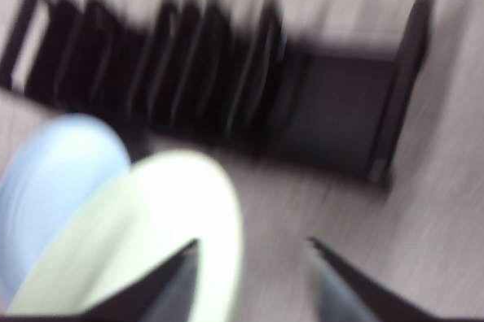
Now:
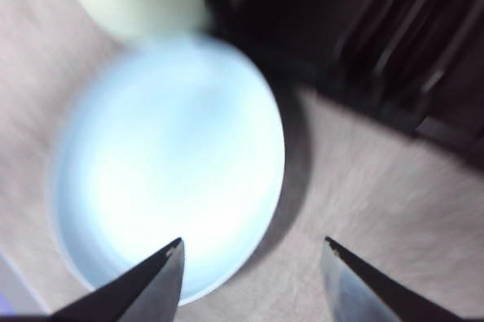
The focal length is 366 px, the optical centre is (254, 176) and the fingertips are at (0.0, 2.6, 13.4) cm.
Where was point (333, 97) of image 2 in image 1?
[169, 134]
